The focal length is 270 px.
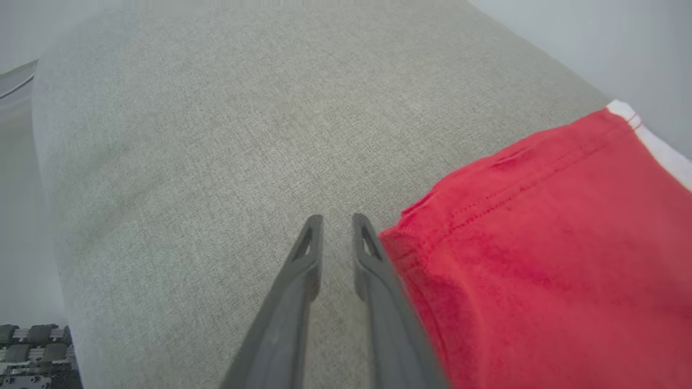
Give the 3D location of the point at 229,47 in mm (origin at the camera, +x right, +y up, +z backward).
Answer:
(-106, 153, -237)

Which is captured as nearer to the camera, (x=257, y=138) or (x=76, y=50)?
(x=257, y=138)

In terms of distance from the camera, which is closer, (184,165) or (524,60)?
(184,165)

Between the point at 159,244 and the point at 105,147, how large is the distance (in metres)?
0.109

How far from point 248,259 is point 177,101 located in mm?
154

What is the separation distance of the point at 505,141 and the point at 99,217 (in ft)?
0.964

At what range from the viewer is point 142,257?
6.51 inches

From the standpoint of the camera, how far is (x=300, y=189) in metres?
0.171

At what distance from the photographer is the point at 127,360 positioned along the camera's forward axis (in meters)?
0.145

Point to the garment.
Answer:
(540, 260)

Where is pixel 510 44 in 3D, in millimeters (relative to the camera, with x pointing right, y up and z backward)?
(162, 169, -253)

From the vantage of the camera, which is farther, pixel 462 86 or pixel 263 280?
pixel 462 86

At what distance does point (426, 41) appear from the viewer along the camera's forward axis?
24.2 centimetres

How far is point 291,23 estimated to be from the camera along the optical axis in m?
0.250

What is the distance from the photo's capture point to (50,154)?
0.209 meters

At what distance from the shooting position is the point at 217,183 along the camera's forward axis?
0.177 meters

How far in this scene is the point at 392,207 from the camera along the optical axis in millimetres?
163

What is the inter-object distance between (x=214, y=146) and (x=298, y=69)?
3.72 inches
